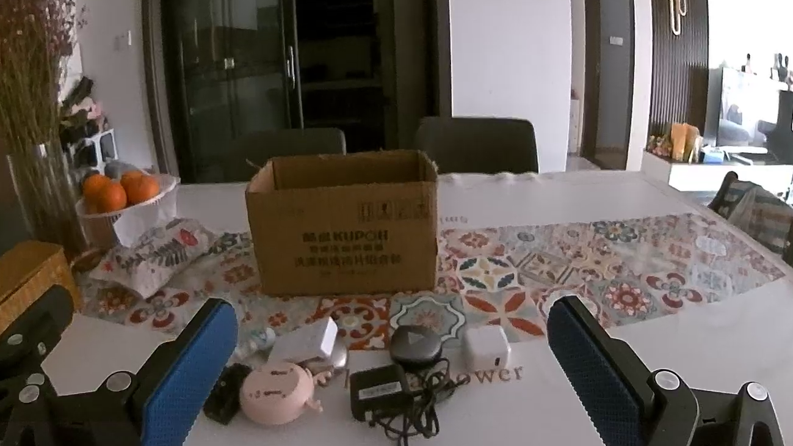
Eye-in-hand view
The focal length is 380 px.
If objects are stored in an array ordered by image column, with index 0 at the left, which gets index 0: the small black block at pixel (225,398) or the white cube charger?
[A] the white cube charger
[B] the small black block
B
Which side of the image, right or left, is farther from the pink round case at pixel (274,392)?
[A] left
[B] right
B
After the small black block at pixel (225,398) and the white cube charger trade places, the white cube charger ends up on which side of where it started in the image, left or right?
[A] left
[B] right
A
